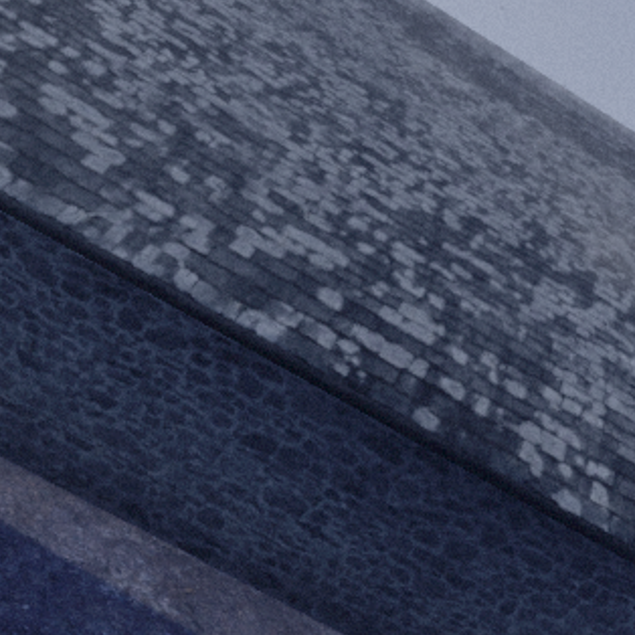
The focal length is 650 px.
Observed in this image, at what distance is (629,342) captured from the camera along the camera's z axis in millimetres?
9449

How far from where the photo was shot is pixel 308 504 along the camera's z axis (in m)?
7.84

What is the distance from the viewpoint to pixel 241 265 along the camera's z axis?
8.15 meters

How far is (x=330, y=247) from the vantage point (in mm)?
8798

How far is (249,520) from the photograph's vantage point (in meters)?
7.94

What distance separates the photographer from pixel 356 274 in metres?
8.64

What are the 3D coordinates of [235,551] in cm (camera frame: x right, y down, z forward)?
(-102, 297, 799)

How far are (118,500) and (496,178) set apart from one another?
7.74 meters

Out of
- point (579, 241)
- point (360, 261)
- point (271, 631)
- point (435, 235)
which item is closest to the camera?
point (271, 631)

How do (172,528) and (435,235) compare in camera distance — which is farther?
(435,235)

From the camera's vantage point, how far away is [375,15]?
13168mm

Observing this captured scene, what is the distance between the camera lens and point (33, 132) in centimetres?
844

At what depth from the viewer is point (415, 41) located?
13.1 metres

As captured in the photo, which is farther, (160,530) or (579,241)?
(579,241)

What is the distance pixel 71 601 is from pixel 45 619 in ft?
1.28

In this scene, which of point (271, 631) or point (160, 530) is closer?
point (271, 631)

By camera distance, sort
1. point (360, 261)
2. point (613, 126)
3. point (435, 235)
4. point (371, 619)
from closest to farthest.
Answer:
point (371, 619), point (360, 261), point (435, 235), point (613, 126)

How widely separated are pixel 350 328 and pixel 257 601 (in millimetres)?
3580

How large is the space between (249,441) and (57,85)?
5147 millimetres

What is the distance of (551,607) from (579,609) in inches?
14.3

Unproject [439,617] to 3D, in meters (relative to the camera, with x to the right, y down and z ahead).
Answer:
(1.57, 3.86, 7.77)

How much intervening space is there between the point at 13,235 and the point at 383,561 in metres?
5.81

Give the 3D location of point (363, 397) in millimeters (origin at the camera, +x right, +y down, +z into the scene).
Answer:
(551, 954, 7470)
